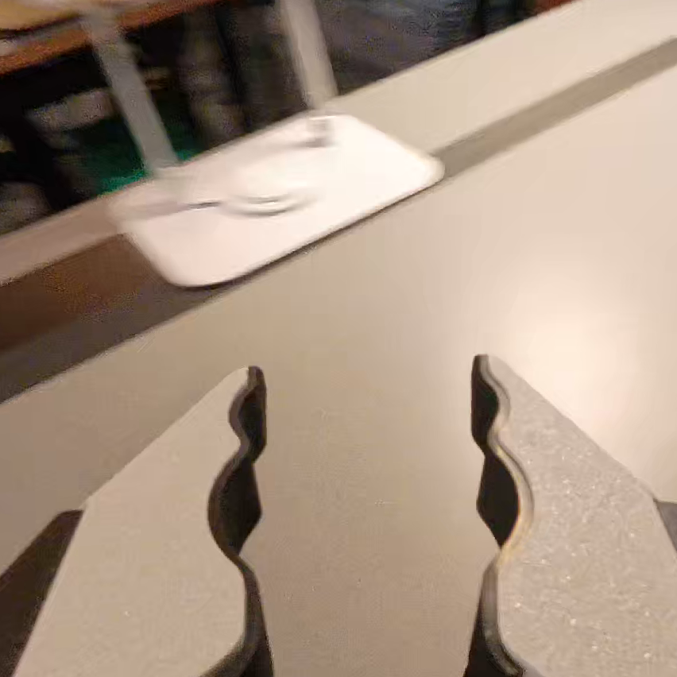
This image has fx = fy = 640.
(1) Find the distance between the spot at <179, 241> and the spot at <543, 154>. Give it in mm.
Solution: 297 mm.
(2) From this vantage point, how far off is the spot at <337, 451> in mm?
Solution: 339 mm.
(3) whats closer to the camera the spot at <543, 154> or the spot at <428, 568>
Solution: The spot at <428, 568>.
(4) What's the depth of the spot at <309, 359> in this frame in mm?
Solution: 396 mm.
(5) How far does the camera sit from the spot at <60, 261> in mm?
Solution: 515 mm.
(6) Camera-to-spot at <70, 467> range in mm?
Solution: 356 mm.
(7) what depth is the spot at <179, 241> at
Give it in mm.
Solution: 506 mm.
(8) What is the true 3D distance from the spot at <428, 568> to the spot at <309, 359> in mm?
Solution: 159 mm.
